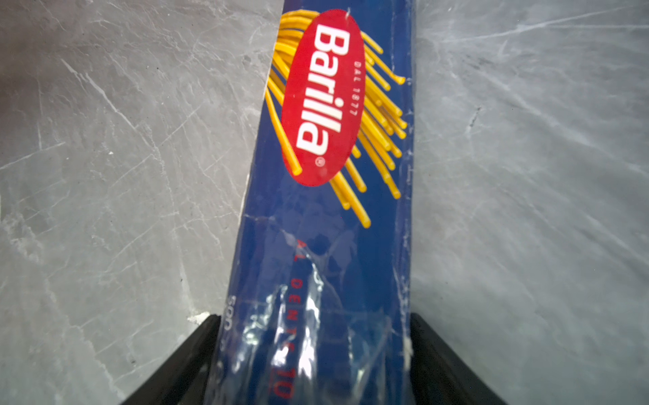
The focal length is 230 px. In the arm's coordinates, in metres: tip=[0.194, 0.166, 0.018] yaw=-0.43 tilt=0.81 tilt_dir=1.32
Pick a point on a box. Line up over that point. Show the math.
Box: pixel (326, 175)
Where the gripper would land: (314, 326)
Error right in the picture: about 0.012 m
Error up in the picture: about 0.049 m
Picture right, in the arm's axes = (cos(yaw), sin(yaw)) = (cos(-0.43), sin(-0.43)) = (0.909, -0.417)
Picture up, in the arm's axes = (-sin(yaw), cos(yaw)) = (0.417, 0.909)
Move = error right * picture right + error up * picture up = 0.012 * (0.909, -0.417) + 0.049 * (0.417, 0.909) = (0.031, 0.040) m
Goal = tip + move = (0.194, 0.166) + (0.031, 0.040) = (0.225, 0.206) m
Distance to move = sqrt(0.031^2 + 0.040^2) = 0.051 m
Lined up before the move (within 0.02 m)? 0.051 >= 0.02, so no
